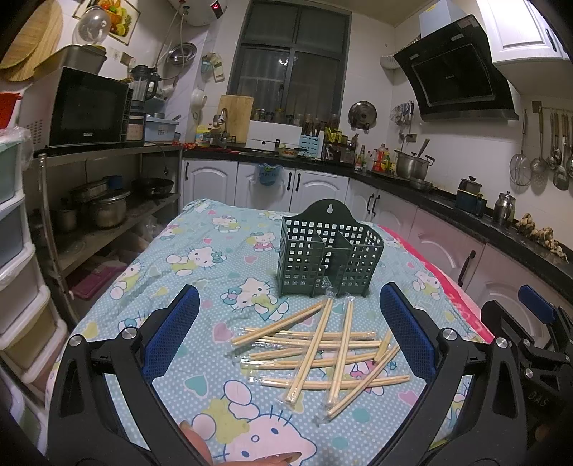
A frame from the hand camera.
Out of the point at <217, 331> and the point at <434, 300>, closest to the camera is the point at <217, 331>.
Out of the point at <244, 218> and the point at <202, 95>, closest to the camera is the point at <244, 218>.
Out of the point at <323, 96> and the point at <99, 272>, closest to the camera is the point at <99, 272>.
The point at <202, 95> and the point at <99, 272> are 1.65 meters apart.
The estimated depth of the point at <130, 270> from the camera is 0.35 meters.
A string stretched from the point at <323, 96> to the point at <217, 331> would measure 2.29 meters.
